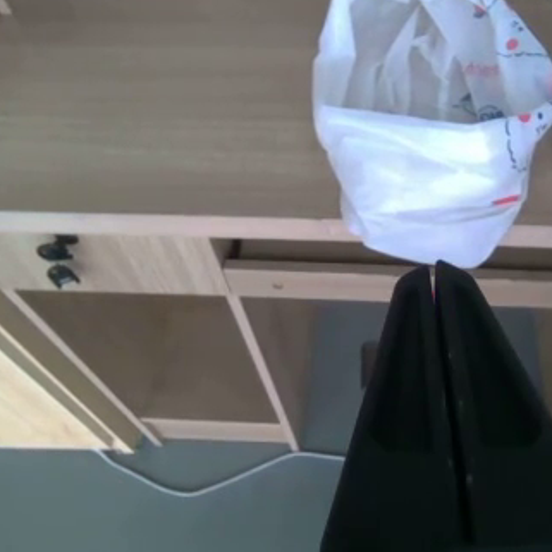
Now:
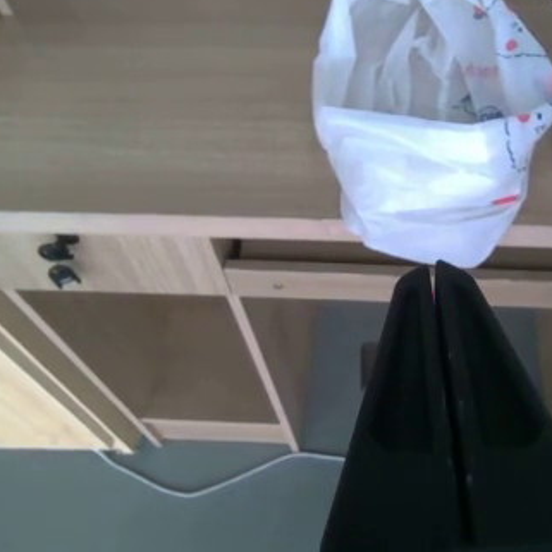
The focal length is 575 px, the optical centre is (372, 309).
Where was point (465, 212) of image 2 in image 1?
[465, 212]
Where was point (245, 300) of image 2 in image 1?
[244, 300]
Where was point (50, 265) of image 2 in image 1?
[49, 265]
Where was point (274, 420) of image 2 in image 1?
[273, 420]
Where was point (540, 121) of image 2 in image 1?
[541, 121]
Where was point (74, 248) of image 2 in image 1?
[73, 248]
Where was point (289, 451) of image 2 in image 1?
[289, 450]
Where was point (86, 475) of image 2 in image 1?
[87, 475]
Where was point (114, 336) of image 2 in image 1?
[113, 335]
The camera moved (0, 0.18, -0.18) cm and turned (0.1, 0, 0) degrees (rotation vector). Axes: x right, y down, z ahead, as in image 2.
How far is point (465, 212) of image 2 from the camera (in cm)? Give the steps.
Same point in image 1: (465, 212)
Lens distortion: small
Corrected for the turn = (465, 212) rotated by (-0.1, 0, 0) degrees = (465, 213)
Disparity in y = 213 - 212 = 1 px, too small to triangulate
Estimated depth: about 47.9 cm
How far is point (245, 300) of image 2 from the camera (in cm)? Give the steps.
Same point in image 1: (244, 300)
Lens distortion: small
Corrected for the turn = (244, 300) rotated by (-0.1, 0, 0) degrees = (244, 301)
Disparity in x = 244 - 245 = -1 px, too small to triangulate
Estimated depth: about 71.5 cm
